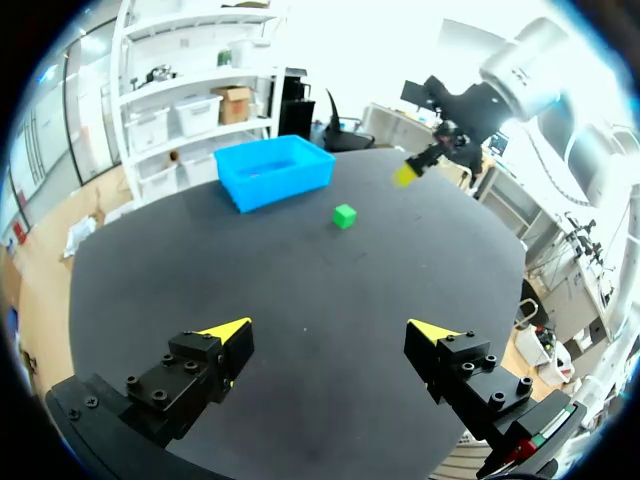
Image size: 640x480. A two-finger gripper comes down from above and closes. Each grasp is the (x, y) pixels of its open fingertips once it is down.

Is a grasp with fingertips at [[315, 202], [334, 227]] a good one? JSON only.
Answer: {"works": false, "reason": "slips"}

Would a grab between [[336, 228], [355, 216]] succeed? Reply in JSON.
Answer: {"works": true}

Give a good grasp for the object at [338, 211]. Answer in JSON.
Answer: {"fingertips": [[330, 211], [351, 231]]}

